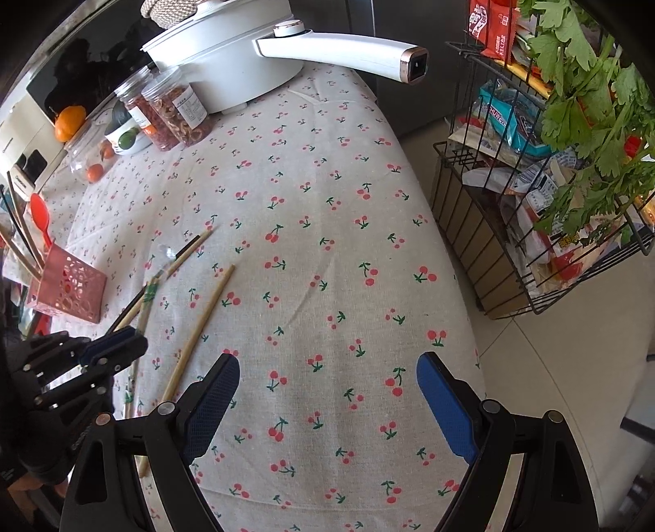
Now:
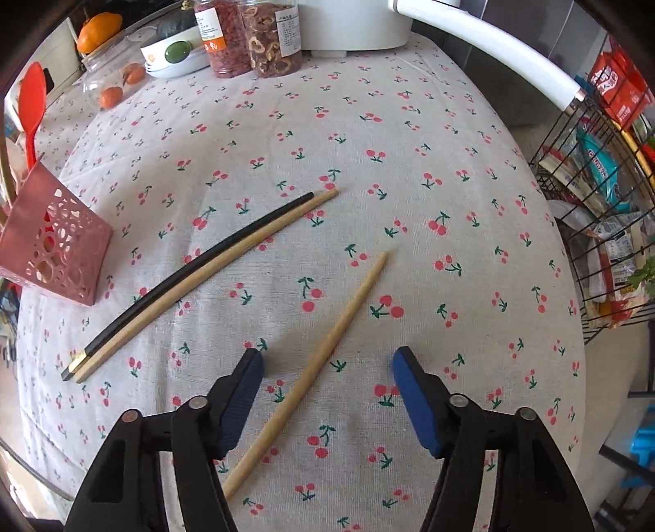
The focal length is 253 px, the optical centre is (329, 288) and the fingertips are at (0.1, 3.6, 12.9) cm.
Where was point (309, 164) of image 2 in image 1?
[202, 215]
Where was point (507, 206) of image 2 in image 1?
[346, 198]
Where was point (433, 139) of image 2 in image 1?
[287, 165]
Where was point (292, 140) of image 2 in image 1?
[195, 199]
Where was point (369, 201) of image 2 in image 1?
[229, 232]
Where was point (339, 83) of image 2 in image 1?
[233, 138]
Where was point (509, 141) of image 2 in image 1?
[376, 134]
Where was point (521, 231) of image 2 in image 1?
[358, 215]
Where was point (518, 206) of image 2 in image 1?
[359, 194]
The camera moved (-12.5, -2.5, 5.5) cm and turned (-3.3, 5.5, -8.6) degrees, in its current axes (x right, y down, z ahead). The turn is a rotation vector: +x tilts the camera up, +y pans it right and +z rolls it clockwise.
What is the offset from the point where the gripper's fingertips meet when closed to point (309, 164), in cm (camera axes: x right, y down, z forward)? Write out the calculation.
In image 1: (202, 215)
Lens distortion: too large to triangulate
Estimated depth ≈ 15.4 cm
Right of the camera ≈ -1.4 cm
Down from the camera ≈ -8.3 cm
Offset = (right, down, depth) - fingertips = (-1.4, -8.3, 15.4) - (0.1, 3.6, 12.9) = (-1.5, -11.9, 2.5) cm
If I closed now, would that point be between the fingertips? no
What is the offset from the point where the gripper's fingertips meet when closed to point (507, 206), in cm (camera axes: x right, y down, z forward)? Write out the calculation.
In image 1: (346, 198)
Lens distortion: too large to triangulate
Estimated depth ≈ 14.6 cm
Right of the camera ≈ 13.2 cm
Down from the camera ≈ -6.1 cm
Offset = (right, down, depth) - fingertips = (13.2, -6.1, 14.6) - (0.1, 3.6, 12.9) = (13.1, -9.7, 1.7) cm
If I closed now, would that point be between the fingertips? no
